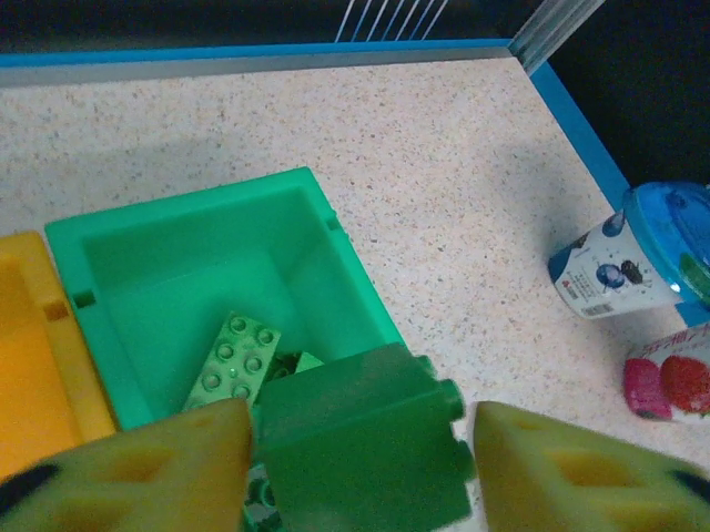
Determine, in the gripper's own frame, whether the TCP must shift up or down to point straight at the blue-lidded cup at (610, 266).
down
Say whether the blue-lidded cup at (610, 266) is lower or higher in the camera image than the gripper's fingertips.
higher
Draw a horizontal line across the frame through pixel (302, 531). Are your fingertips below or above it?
above
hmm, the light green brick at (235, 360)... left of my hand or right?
left
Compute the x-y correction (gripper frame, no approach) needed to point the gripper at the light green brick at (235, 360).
left: 7 centimeters and down: 7 centimeters
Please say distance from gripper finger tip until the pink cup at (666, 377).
about 34 centimeters
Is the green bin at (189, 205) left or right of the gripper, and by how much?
left: 8 centimeters
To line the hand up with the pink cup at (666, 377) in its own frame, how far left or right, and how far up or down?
right: 23 centimeters and down: 15 centimeters
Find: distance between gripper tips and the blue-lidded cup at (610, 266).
about 30 centimeters
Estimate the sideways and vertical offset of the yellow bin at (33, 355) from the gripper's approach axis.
left: 16 centimeters and down: 6 centimeters
